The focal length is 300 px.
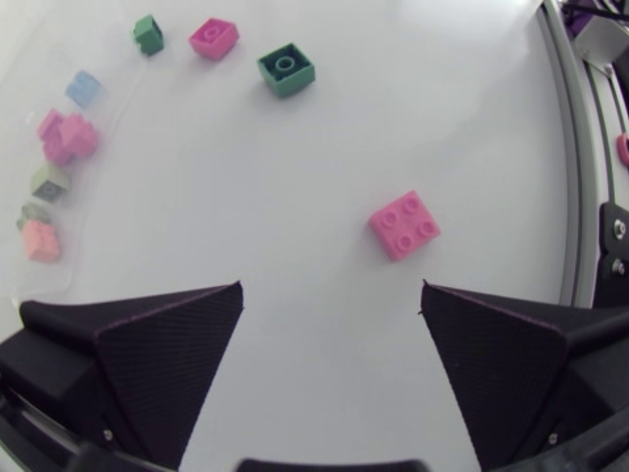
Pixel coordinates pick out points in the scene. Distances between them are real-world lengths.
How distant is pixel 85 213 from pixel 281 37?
0.228m

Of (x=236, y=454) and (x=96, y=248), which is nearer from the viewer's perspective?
(x=236, y=454)

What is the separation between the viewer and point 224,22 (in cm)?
19.7

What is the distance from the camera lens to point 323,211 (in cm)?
19.0

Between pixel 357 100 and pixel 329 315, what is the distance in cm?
15.2

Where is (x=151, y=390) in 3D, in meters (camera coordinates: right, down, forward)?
(-0.038, 0.036, 0.054)

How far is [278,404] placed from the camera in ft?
0.567

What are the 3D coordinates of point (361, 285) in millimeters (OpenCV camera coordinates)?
(29, 31, 182)

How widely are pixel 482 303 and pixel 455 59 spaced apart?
0.765ft

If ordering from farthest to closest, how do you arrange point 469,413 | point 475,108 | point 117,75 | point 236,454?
point 117,75
point 475,108
point 236,454
point 469,413

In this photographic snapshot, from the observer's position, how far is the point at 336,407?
17.1 centimetres

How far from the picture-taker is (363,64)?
0.675 ft

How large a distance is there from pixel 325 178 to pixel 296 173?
0.020 m

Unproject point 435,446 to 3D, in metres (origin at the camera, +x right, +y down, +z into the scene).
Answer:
(0.083, 0.153, 0.161)

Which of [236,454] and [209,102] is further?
[209,102]

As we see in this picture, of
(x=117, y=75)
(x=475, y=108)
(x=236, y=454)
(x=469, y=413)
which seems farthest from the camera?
(x=117, y=75)

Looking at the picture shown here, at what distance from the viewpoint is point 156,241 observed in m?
0.193

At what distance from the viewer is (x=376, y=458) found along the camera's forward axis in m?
0.163

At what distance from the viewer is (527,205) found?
18.2cm

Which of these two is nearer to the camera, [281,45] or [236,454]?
[236,454]

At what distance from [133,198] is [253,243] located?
0.108 meters

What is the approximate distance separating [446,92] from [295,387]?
0.794 ft

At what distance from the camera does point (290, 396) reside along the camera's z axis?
17.3 cm
